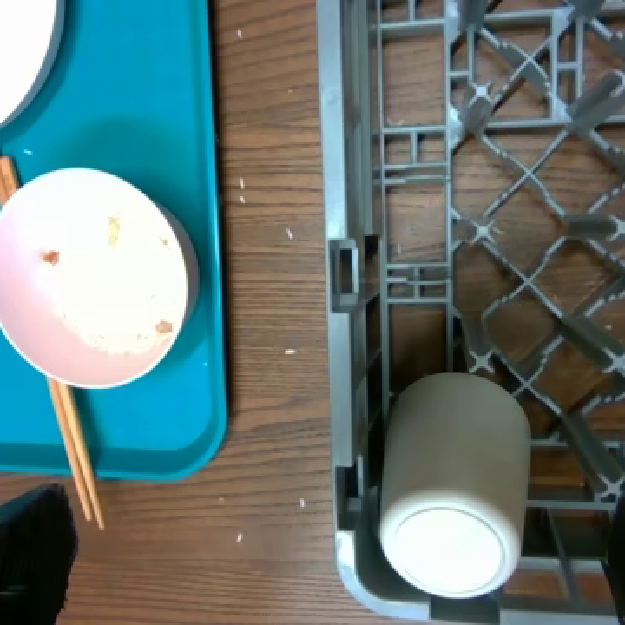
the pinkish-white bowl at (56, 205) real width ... 11.6 centimetres
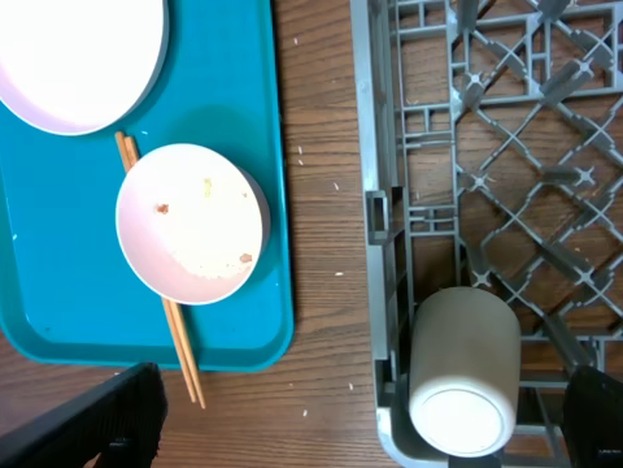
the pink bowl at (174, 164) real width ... 11.4 centimetres
